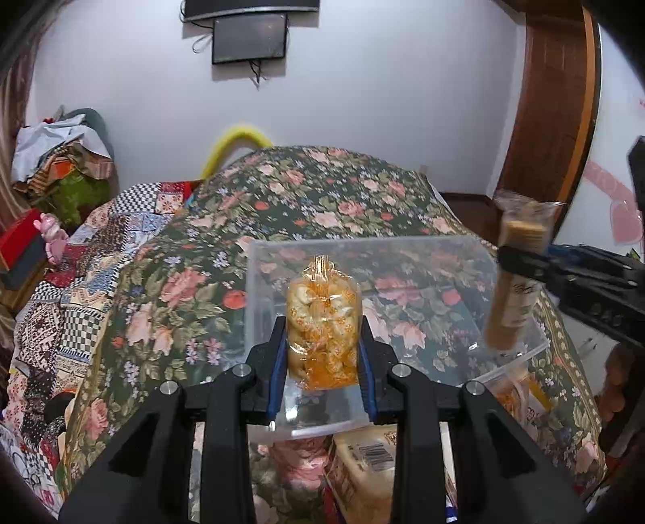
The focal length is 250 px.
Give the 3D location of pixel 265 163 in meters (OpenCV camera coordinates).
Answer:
(-0.144, -0.240, 0.570)

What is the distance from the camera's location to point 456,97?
1307 millimetres

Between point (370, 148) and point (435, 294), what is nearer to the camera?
point (435, 294)

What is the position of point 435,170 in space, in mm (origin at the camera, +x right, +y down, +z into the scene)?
(881, -705, 1720)

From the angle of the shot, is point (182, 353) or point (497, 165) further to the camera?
point (497, 165)

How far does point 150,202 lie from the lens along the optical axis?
736 mm

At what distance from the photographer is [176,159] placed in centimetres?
123.2

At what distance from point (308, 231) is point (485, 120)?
1.994 meters

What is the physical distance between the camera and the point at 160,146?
3.757 feet

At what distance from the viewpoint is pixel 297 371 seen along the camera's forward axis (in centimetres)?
9.8

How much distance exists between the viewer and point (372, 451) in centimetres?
12.2

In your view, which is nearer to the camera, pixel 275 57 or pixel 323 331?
pixel 323 331

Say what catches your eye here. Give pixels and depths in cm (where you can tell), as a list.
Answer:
- orange snack bag [323,323]: 10.1 cm
- clear plastic box [444,258]
- floral bedspread [323,190]: 55.7 cm
- wooden door [548,113]

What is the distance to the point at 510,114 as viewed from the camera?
1.368 meters

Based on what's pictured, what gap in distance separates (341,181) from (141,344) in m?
0.541

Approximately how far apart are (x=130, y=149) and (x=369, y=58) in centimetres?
154.8

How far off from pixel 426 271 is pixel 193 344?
262 mm

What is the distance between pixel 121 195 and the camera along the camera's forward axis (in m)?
0.714
